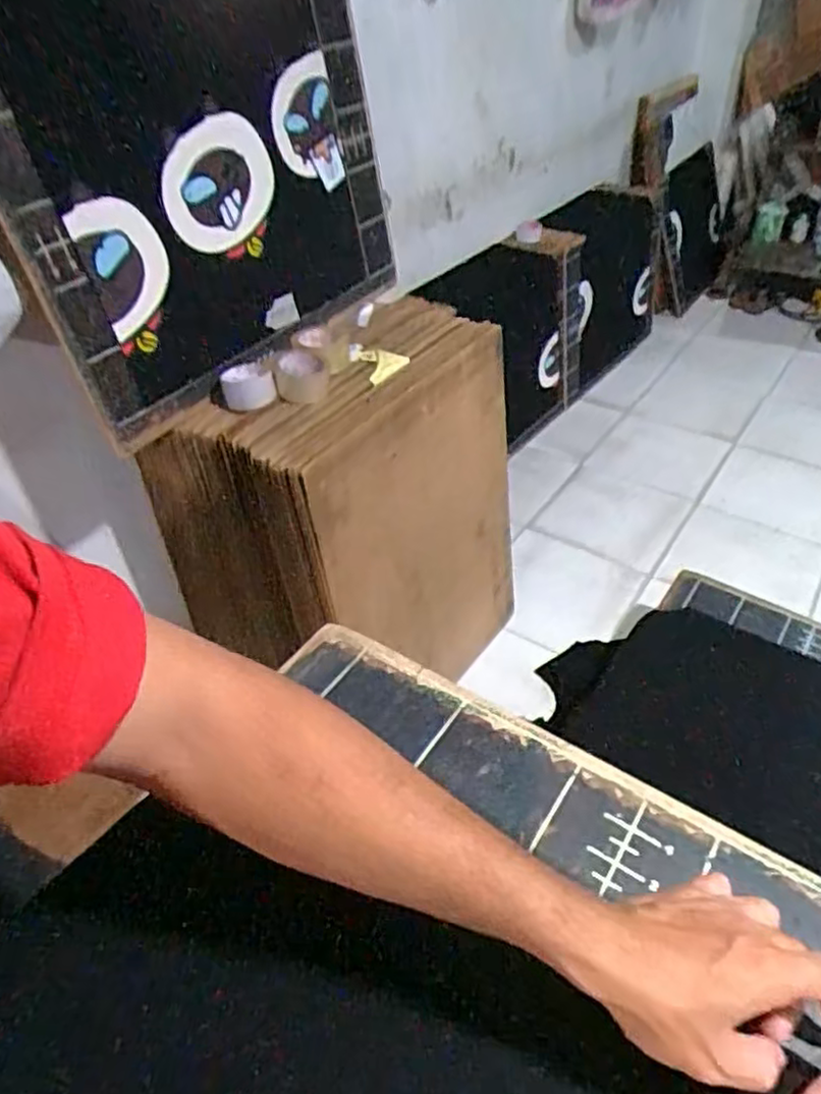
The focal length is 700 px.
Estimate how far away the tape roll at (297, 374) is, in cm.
119.7
